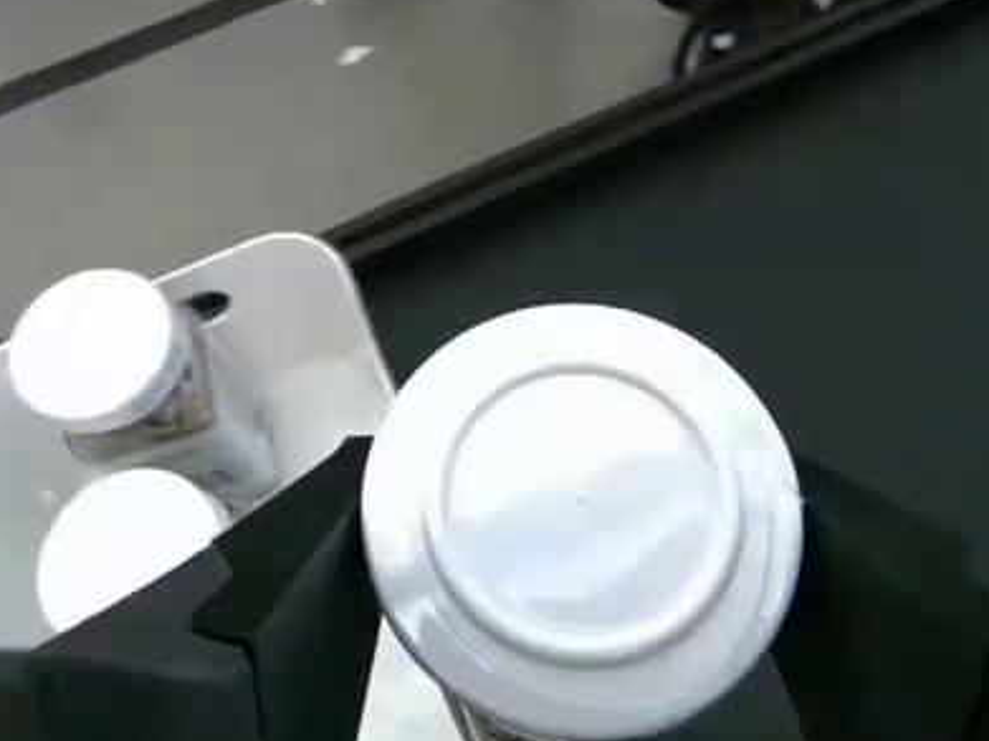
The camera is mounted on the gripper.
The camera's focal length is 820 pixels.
<question>Cutting away the image from the bottom up, is the round white lid @ (147, 502) gone before the white-lidded jar @ (125, 373)?</question>
<answer>yes</answer>
<question>Suppose you stand behind the camera facing the same way. Which shoulder, left or right, is the white-lidded jar @ (125, 373) closer to?</question>
<answer>left</answer>
